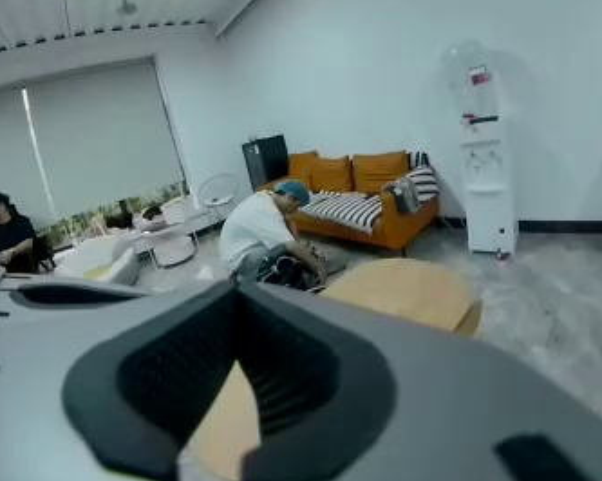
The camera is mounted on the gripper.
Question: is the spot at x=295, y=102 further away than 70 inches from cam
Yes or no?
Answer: Yes

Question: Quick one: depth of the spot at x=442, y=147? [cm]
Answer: 186.4 centimetres

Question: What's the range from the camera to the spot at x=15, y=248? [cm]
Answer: 157.1 centimetres

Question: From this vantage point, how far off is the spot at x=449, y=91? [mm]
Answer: 1611 millimetres

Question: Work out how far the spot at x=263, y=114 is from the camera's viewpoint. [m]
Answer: 3.037 metres

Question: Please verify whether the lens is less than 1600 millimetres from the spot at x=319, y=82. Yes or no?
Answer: No

